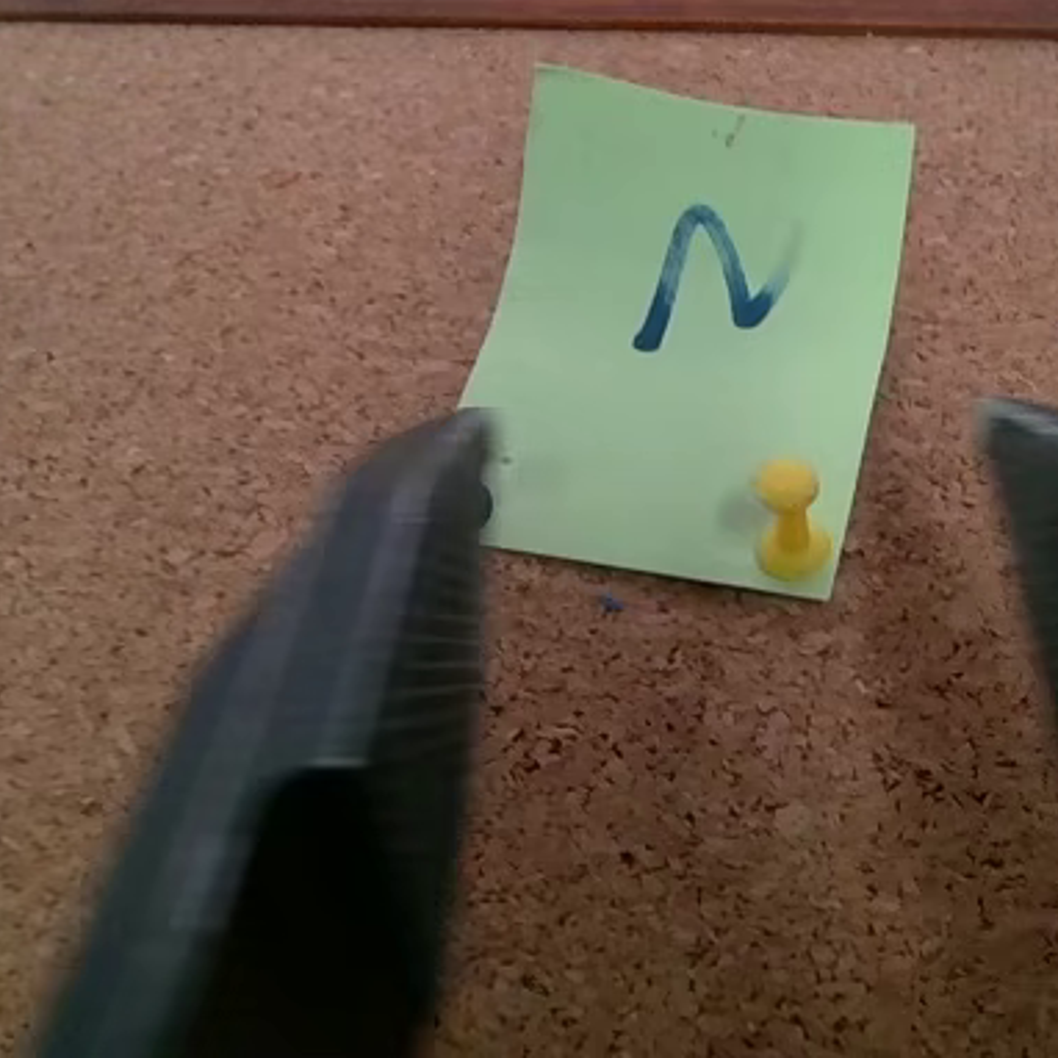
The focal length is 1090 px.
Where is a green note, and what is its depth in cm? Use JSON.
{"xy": [646, 408], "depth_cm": 13.9}
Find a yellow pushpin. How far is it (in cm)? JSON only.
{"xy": [793, 547], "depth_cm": 11.9}
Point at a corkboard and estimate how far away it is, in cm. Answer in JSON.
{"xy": [78, 294], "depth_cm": 16.4}
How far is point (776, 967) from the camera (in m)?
0.095
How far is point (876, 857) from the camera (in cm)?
10.1
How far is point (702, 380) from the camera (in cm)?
14.2
